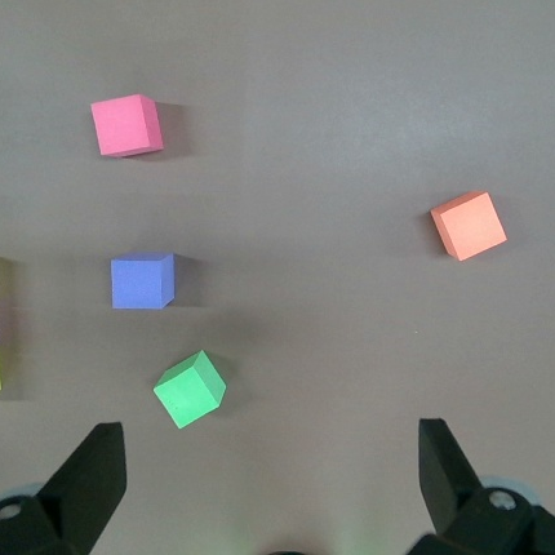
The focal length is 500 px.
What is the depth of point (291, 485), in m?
0.693
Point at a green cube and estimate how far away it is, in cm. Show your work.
Location: (191, 387)
Opposite edges: (165, 406), (217, 372)
Apparent span = √((217 - 165)² + (406 - 372)²) = 62 px
True span ≈ 7.6 cm
Distance from the camera = focal length · true span / apparent span = 500 · 7.6 / 62 = 61.3 cm
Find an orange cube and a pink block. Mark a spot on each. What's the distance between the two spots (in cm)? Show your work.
Orange cube: pixel (470, 226), depth ≈ 57.9 cm
Pink block: pixel (128, 129), depth ≈ 57.1 cm
Offset in the image plane ≈ 41.0 cm
Depth offset = 57.9 - 57.1 = 0.8 cm
Distance = √(offset in the image plane² + depth offset²) = √(41.0² + 0.8²) = 41.0 cm
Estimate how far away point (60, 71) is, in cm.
61.9
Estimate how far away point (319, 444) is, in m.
0.684
